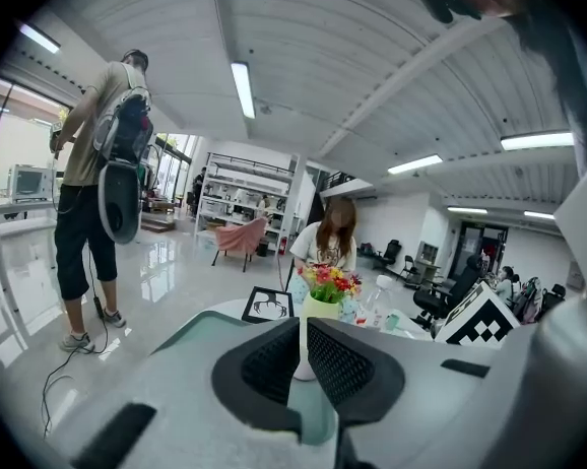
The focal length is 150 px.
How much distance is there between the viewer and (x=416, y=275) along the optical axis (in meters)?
3.525

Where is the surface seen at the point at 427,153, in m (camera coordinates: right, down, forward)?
(2.548, -1.621, 2.200)

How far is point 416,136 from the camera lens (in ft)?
6.299

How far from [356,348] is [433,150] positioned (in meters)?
3.590

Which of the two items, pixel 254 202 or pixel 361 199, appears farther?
pixel 361 199

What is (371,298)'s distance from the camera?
286mm

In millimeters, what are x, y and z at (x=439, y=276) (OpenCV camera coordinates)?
(4662, 1296, 3623)

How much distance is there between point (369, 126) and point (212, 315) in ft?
10.548

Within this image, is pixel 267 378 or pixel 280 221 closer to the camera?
pixel 267 378

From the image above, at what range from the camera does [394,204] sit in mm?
4731

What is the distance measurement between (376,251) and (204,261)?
5338mm

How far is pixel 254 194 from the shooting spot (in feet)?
11.150

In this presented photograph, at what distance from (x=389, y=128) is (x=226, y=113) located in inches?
123.22

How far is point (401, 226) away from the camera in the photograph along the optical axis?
4362 millimetres

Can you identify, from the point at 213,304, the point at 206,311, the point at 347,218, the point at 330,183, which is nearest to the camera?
the point at 206,311

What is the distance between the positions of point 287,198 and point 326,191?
2.982 metres

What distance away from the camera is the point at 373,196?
558.9 cm

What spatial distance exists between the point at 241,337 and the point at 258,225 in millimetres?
2234

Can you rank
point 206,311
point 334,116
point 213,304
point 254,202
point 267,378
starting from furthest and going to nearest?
point 254,202 > point 334,116 > point 213,304 > point 206,311 > point 267,378

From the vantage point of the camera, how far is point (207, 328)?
1.019ft

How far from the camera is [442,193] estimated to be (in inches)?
131.34

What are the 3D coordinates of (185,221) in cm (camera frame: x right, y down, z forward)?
(-280.0, -35.7, 356.3)

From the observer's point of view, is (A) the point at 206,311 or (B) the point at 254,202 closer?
(A) the point at 206,311
